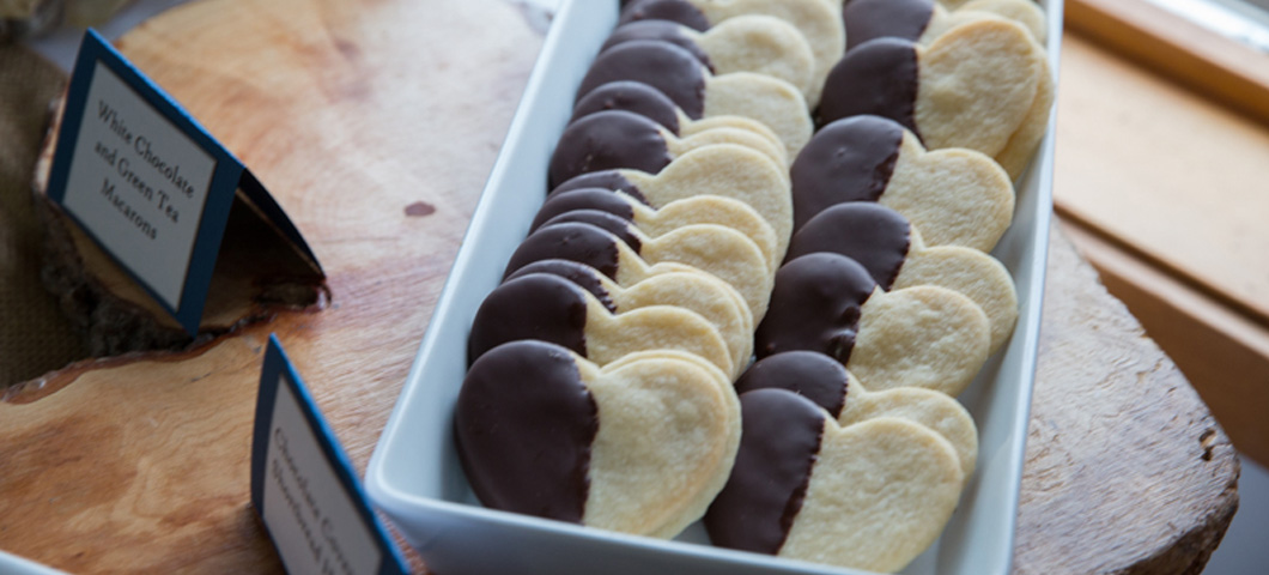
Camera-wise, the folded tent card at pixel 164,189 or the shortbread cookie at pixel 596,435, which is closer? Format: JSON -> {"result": "shortbread cookie"}
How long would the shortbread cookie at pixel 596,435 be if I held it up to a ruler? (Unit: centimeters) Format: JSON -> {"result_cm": 6.5}
